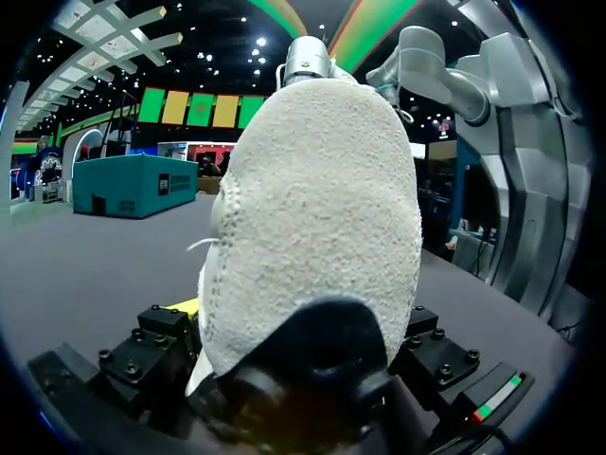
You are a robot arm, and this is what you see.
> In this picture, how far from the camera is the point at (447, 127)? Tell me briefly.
The depth is 3.14m.
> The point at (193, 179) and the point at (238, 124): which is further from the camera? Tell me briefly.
The point at (238, 124), by depth.
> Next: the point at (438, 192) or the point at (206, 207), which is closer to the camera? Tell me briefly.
That would be the point at (206, 207).
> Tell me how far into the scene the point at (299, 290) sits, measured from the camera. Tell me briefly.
The depth is 0.05m.
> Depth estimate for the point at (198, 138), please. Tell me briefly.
4.41m.
